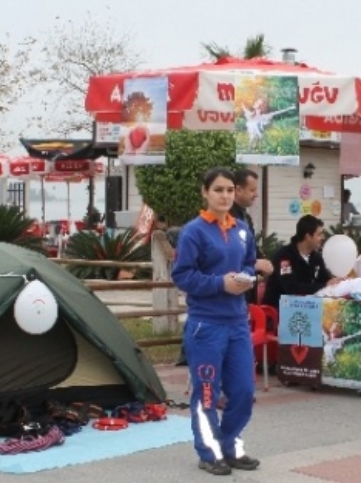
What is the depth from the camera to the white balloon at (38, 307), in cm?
731.2
